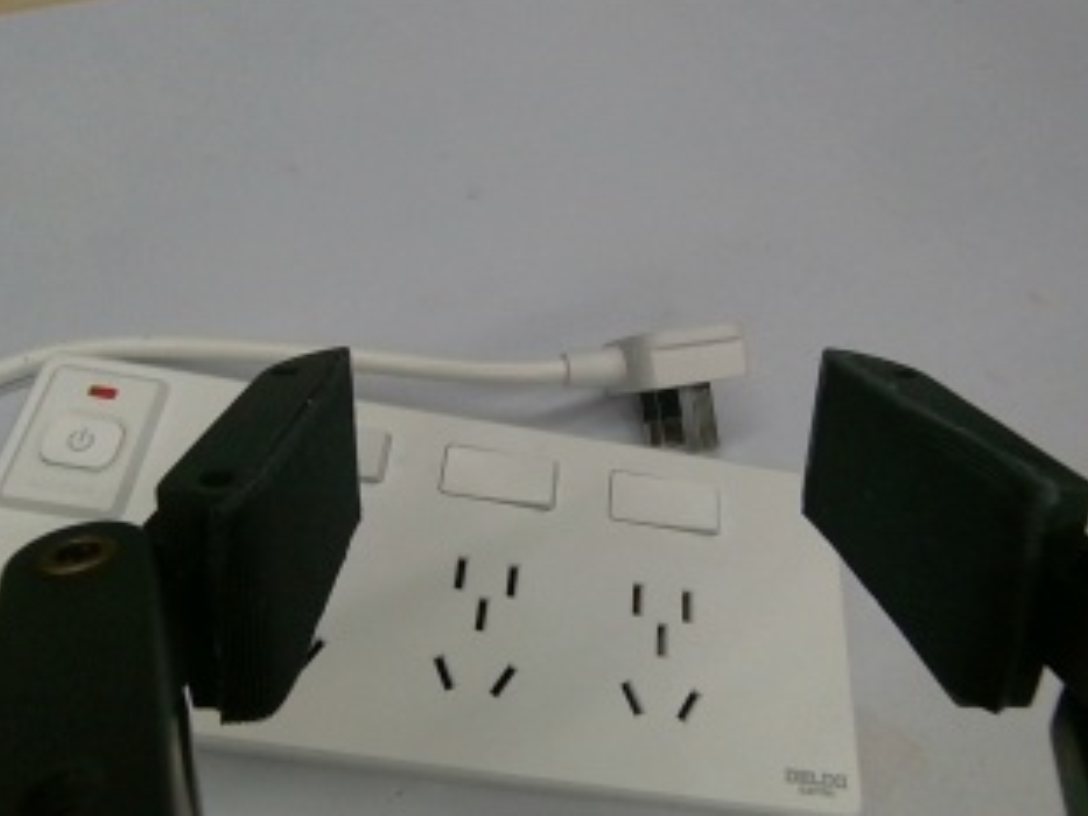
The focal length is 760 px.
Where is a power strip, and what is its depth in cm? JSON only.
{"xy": [578, 642], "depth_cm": 18.1}
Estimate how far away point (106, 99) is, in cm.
26.9
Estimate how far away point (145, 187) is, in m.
0.25
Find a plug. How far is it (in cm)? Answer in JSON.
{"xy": [683, 358], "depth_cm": 21.2}
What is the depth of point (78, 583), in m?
0.07
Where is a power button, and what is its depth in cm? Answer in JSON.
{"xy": [85, 439], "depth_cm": 18.4}
